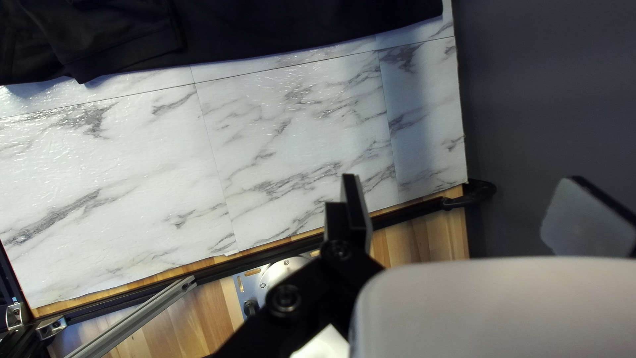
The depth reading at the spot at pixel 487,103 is 25.1 inches.
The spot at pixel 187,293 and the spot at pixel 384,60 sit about 20.2 inches from each other.
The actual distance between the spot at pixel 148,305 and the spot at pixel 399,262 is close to 17.6 inches.
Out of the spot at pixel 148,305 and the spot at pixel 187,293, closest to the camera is the spot at pixel 148,305.
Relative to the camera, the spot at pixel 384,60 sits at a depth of 23.5 inches.
